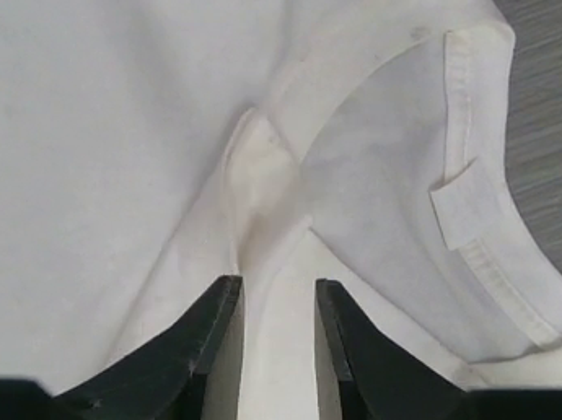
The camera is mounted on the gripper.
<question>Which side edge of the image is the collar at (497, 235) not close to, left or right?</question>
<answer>left</answer>
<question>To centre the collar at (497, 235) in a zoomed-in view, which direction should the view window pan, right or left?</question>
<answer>right</answer>
